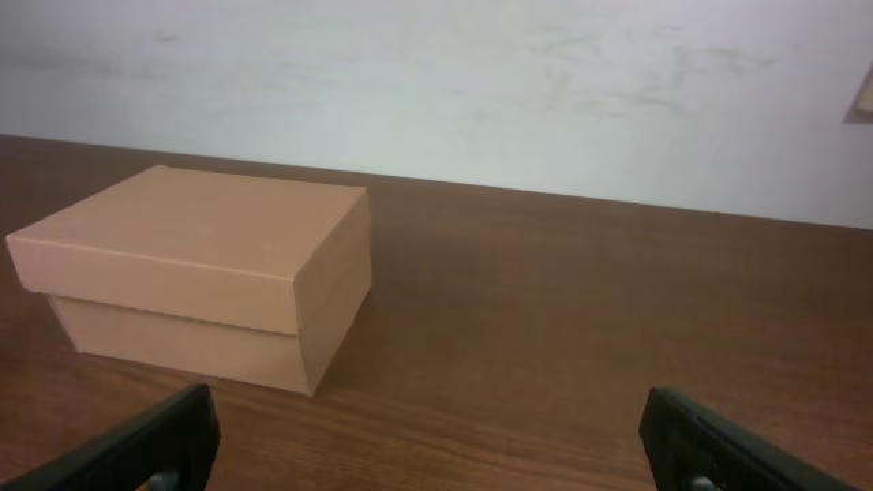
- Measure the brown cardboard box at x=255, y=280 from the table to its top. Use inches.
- It's 4.1 in tall.
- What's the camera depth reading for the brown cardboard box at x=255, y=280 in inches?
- Maybe 10.0 in.
